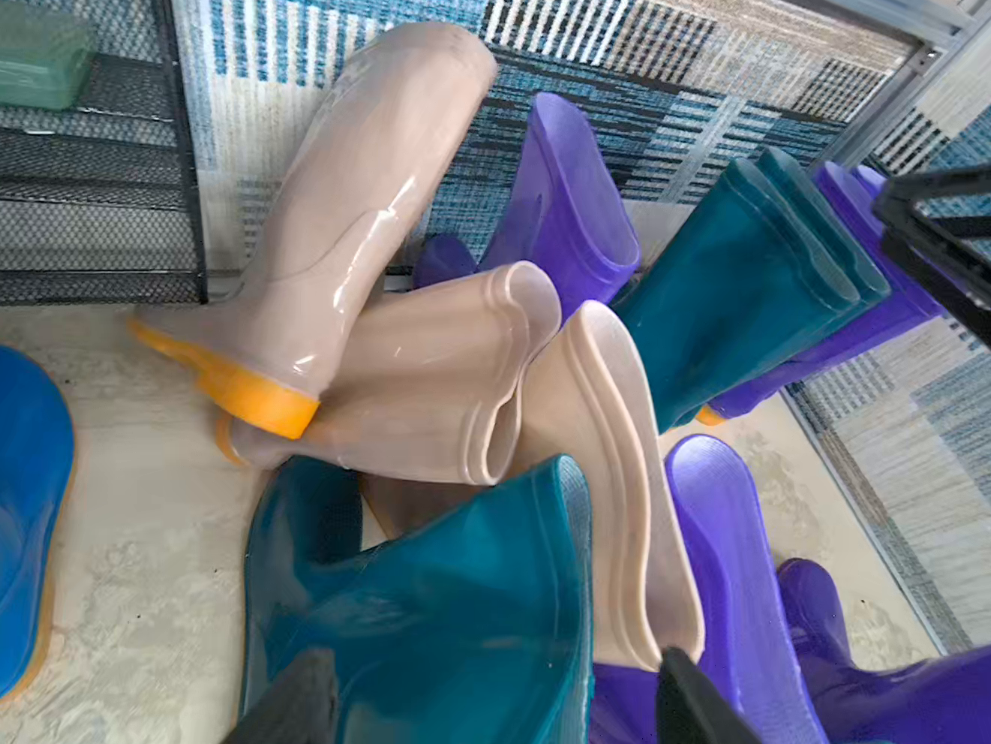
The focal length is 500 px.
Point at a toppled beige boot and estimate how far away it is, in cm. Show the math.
Location: (259, 343)
Edge pixels: (204, 391), (486, 50)
Apparent span = √((486 − 204)² + (391 − 50)²) = 442 px
Real span ≈ 27.1 cm
Depth = focal length × real span / apparent span = 500 × 27.1 / 442 = 30.7 cm
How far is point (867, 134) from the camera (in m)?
0.674
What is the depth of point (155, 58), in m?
0.355
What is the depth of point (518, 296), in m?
0.306
